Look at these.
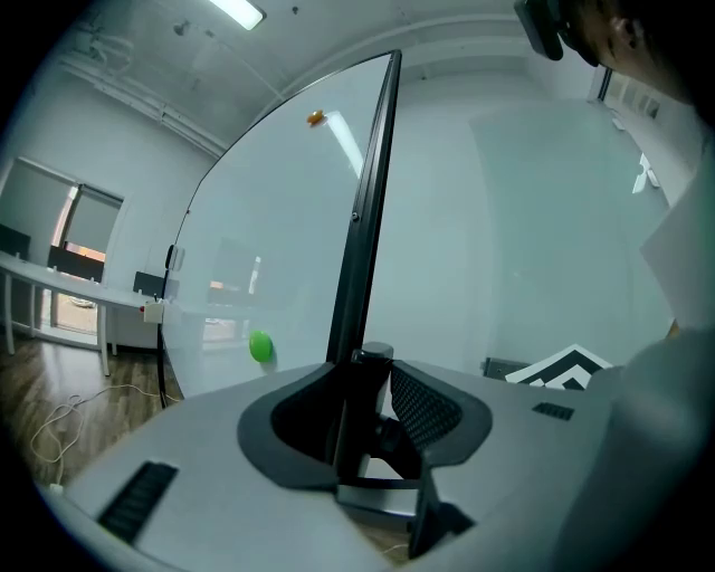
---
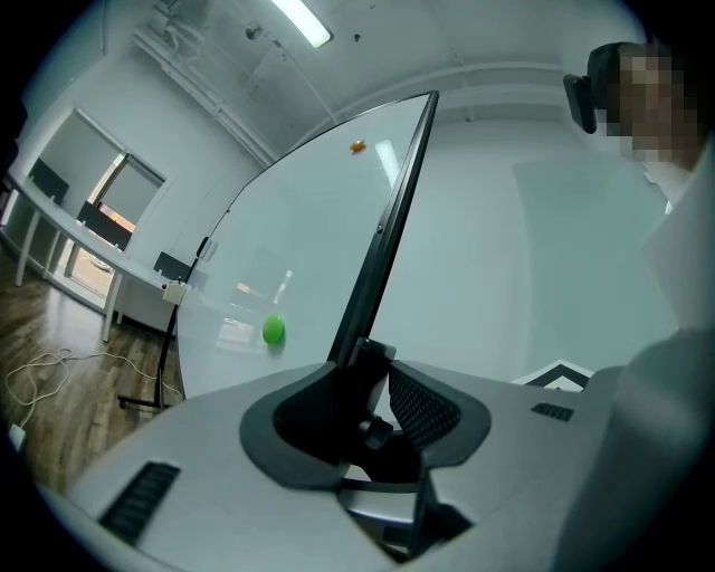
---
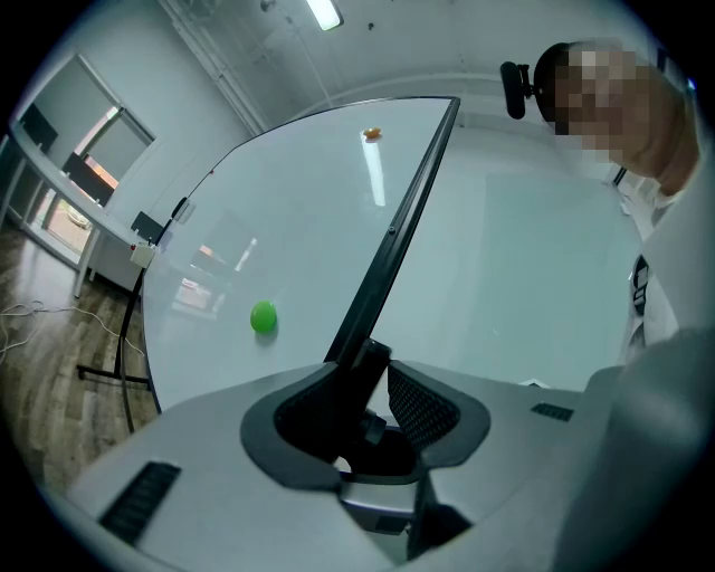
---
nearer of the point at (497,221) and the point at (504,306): The point at (504,306).
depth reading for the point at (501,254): 26.6 inches.
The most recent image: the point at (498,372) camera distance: 19.6 inches.
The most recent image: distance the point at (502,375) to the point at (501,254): 21.8 inches.
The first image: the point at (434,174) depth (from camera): 31.3 inches.
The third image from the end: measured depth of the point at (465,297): 24.6 inches.
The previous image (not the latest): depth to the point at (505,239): 26.3 inches.
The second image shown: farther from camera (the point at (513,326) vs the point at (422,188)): The point at (422,188).
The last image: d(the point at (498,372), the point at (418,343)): 13.8 inches.
